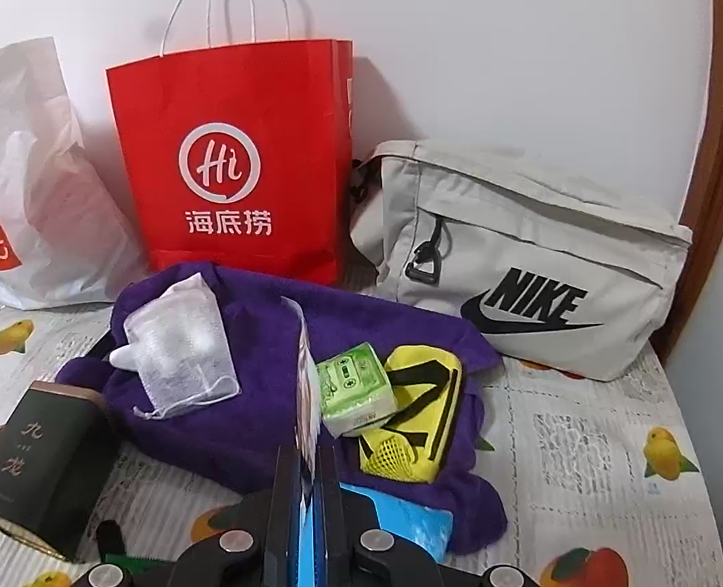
What's the camera's distance to the point at <57, 483>? Tell me briefly.
Maybe 19.4 centimetres.

Between the point at <170, 244> and the point at <607, 230>, which is nearer the lens? Answer in a sentence.
The closer one is the point at <607, 230>.

Length of the straight line joining the point at <371, 476> and the point at <57, 483>? Tell me briefly.
roughly 22.2 centimetres

Which is farther from the spot the photo was taken from, the point at <163, 491> or the point at <558, 116>? Tell me briefly.
The point at <558, 116>.

I want to know how far the point at <227, 327> is from the camera. Answer in a sentence.
The camera is 40.2 centimetres from the point at <227, 327>.

